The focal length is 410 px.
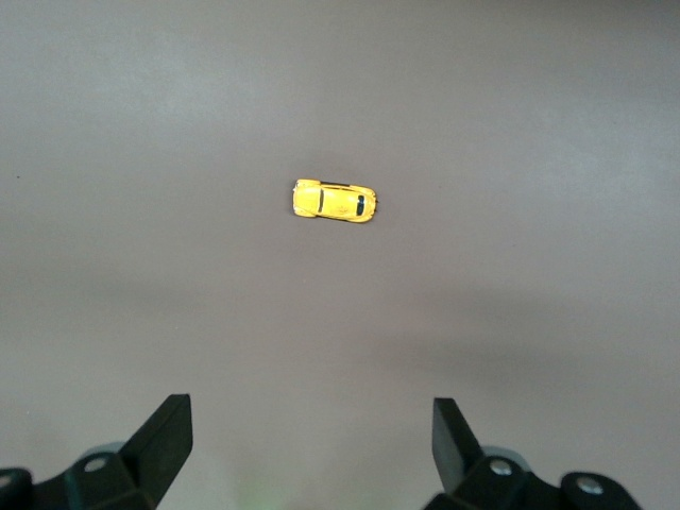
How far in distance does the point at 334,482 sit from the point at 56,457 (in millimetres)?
430

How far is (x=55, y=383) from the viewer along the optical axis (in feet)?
1.983

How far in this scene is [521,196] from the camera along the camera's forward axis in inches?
21.42

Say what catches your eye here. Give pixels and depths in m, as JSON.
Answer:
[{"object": "car", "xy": [334, 200], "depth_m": 0.517}]

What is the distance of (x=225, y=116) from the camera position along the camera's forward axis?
1.737 feet

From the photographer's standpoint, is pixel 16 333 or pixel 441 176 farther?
pixel 16 333

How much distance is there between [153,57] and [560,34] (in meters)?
0.511

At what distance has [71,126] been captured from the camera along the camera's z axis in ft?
1.750

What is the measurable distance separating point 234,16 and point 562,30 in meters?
0.407

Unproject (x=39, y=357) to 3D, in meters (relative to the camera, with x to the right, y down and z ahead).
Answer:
(-0.444, 0.148, 0.597)

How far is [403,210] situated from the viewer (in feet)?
1.806

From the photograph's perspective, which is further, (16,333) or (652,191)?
(16,333)

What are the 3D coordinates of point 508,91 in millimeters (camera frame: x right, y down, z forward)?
(211, -210, 519)

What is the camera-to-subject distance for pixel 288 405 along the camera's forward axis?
0.607 m

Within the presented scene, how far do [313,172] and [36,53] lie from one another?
0.381 metres

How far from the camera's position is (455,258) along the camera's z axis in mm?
562

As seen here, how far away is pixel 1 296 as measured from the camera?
0.579 m
